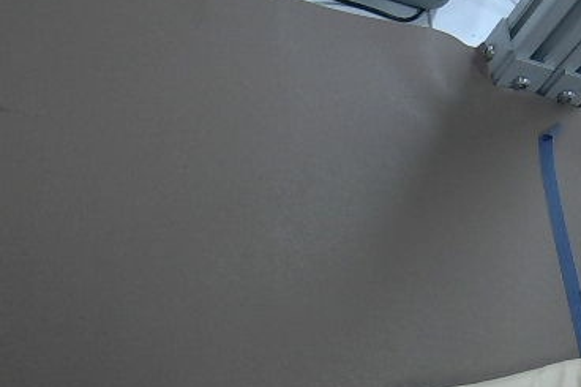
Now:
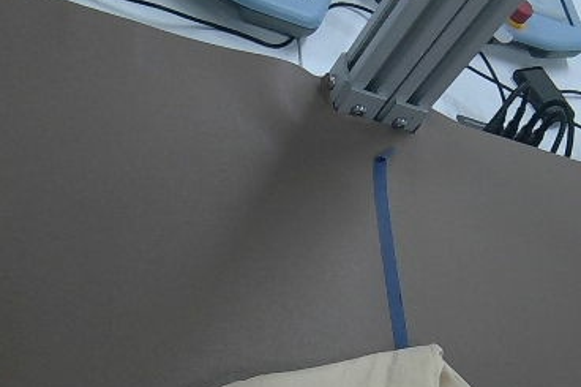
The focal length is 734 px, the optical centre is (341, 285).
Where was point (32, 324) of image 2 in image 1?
[190, 332]
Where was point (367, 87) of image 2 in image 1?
[533, 56]
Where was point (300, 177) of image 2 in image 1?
[462, 160]
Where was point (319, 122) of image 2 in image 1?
[477, 97]
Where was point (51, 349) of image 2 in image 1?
[212, 361]
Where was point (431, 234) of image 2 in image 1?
out of view
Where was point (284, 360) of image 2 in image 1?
[461, 370]
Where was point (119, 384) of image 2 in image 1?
out of view
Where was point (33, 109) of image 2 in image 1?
[177, 91]
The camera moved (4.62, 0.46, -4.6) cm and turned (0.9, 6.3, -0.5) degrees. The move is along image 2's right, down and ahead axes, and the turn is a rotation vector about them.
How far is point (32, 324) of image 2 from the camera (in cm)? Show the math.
Match in image 1: (190, 332)
Lens distortion: small
With the camera's turn undone = (190, 332) rotated by (-0.9, -6.3, 0.5) degrees = (103, 343)
Parallax in x = 103 − 32 = 71 px
Pixels from centre = 103 − 341 = -238 px
Depth = (focal length × move right − pixels from centre × move ahead) ÷ parallax = (734 × 4.62 − (-238) × (-4.6)) ÷ 71 = (3391.08 − 1094.8) ÷ 71 = 2296.28 ÷ 71 = 32.3 cm
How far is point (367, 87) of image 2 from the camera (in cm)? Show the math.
Match in image 1: (533, 56)
Lens distortion: small
With the camera's turn undone = (533, 56) rotated by (-0.9, -6.3, 0.5) degrees = (450, 75)
Parallax in x = 450 − 367 = 83 px
Pixels from centre = 450 − 341 = 109 px
Depth = (focal length × move right − pixels from centre × move ahead) ÷ parallax = (734 × 4.62 − 109 × (-4.6)) ÷ 83 = (3391.08 − (-501.4)) ÷ 83 = 3892.48 ÷ 83 = 46.9 cm
